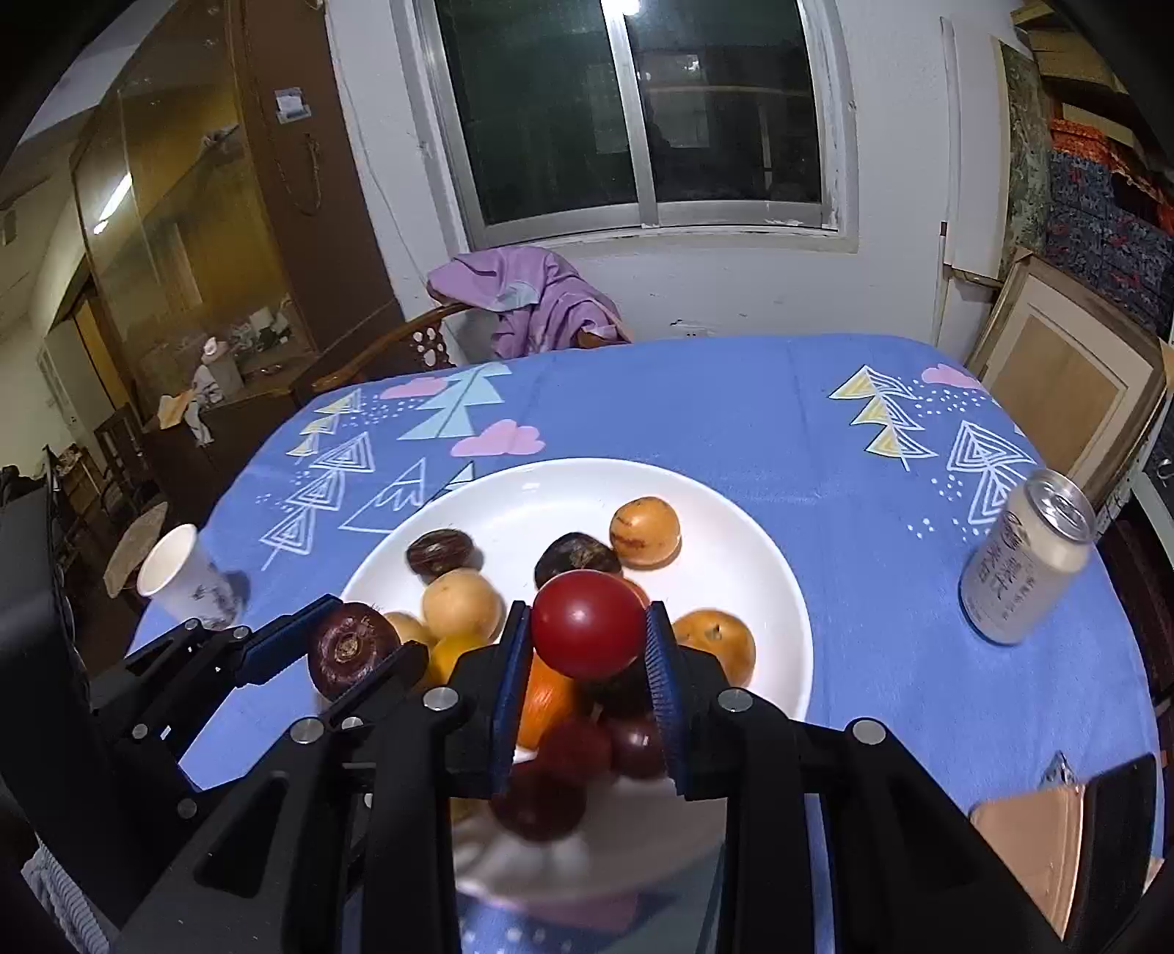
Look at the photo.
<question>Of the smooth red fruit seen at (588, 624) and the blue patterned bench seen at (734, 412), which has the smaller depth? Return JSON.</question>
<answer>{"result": "smooth red fruit"}</answer>
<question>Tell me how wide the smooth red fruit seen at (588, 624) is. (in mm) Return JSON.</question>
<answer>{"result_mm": 29}</answer>
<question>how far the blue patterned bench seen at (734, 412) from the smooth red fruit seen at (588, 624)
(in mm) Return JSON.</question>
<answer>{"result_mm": 305}</answer>
